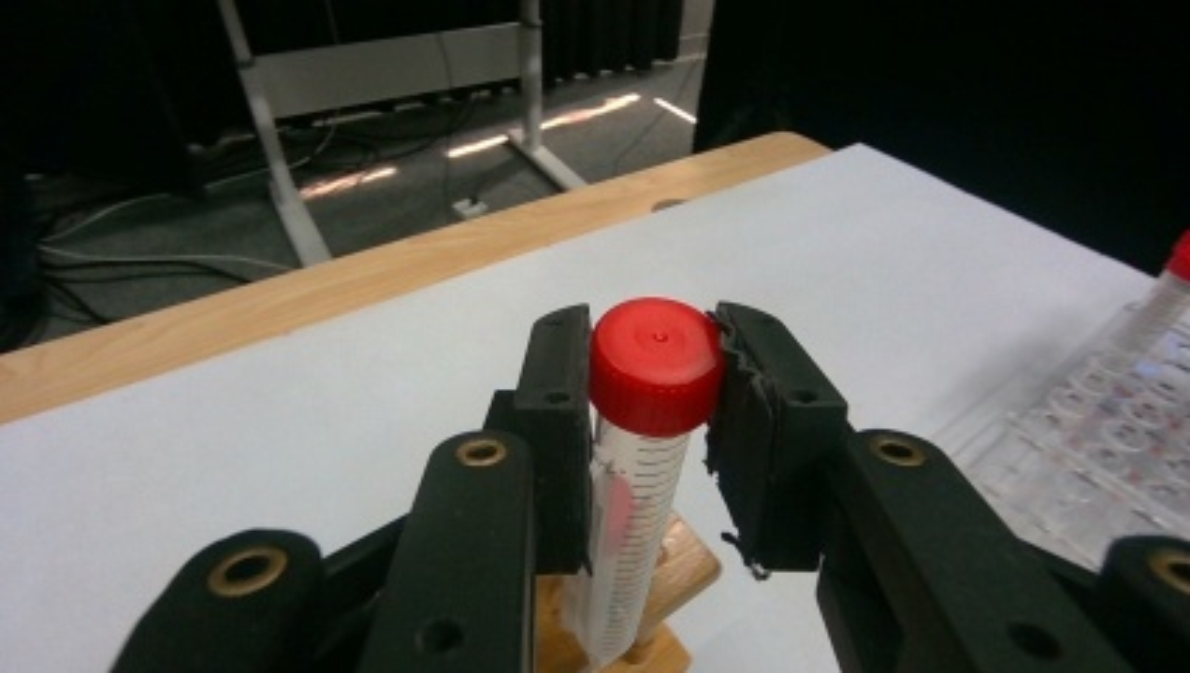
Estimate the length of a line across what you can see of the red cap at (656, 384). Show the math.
Real size: about 2.0 cm
Edges: (656, 298), (656, 436)
Apparent size = 436 - 298 = 138 px
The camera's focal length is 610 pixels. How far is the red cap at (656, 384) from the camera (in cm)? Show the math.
Depth = focal length * real size / apparent size = 610 * 2.0 / 138 = 8.8 cm
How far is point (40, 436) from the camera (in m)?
0.327
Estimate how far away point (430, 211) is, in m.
1.681
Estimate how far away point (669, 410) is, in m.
0.083
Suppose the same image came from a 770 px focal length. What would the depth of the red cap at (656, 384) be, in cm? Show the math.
Depth = focal length * real size / apparent size = 770 * 2.0 / 138 = 11.2 cm
